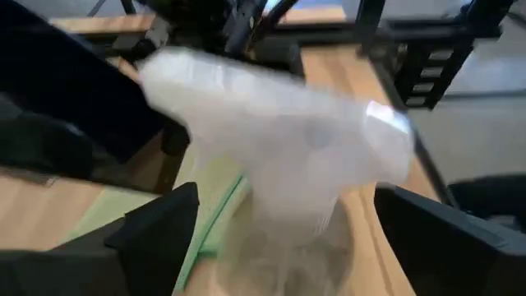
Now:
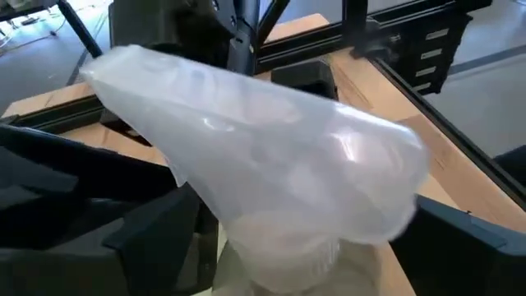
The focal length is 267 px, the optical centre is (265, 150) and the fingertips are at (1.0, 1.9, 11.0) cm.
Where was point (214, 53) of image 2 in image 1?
[214, 17]
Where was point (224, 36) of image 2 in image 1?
[226, 6]
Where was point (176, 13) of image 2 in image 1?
out of view
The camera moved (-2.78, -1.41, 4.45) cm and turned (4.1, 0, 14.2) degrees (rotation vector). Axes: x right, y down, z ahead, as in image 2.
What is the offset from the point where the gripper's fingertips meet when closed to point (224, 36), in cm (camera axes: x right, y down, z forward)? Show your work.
Match in image 1: (226, 6)
Lens distortion: small
With the camera's turn undone = (226, 6) rotated by (-4.1, 0, -14.2) degrees = (197, 43)
Disparity in x = 197 - 224 = -27 px
Pixels from centre = 197 - 265 = -68 px
Depth = (focal length * move right - pixels from centre * move ahead) / disparity = (267 * (-2.78) - (-68) * 4.45) / (-27) = (-742.26 - (-302.6)) / (-27) = -439.66 / (-27) = 16.3 cm
Right of the camera = (x - centre x) * depth / focal length = (224 - 265) * 16.3 / 267 = -2.5 cm
Down from the camera = (y - centre y) * depth / focal length = (36 - 150) * 16.3 / 267 = -7.0 cm
Offset = (right, down, depth) - fingertips = (-2.5, -7.0, 16.3) - (1.0, 1.9, 11.0) = (-3.5, -8.9, 5.3) cm
If I closed now, would that point be between the fingertips? no
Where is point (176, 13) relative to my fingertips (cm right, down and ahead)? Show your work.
Match in image 1: out of view, so can't triangulate
Depth by eye ≈ 14.3 cm
Right of the camera = (x - centre x) * depth / focal length = (176 - 265) * 14.3 / 267 = -4.8 cm
Down from the camera = (y - centre y) * depth / focal length = (13 - 150) * 14.3 / 267 = -7.3 cm
Offset = (right, down, depth) - fingertips = (-4.8, -7.3, 14.3) - (1.0, 1.9, 11.0) = (-5.8, -9.2, 3.3) cm
If I closed now, would that point be between the fingertips? no
